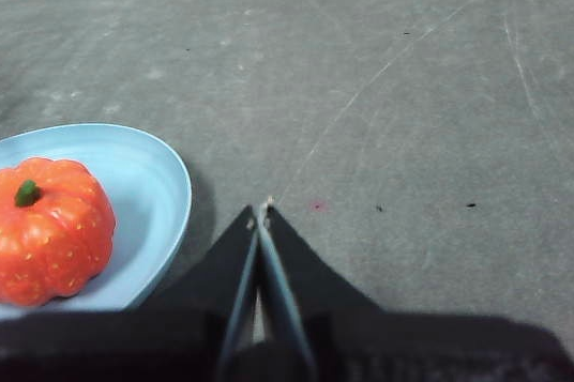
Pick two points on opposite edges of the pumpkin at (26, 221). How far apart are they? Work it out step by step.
Actual span ≈ 7.6 cm
Endpoints: (5, 168), (57, 296)
Span in pixels = √((57 - 5)² + (296 - 168)²) = 138 px
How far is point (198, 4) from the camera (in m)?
0.626
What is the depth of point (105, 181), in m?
0.337
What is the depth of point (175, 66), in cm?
48.3
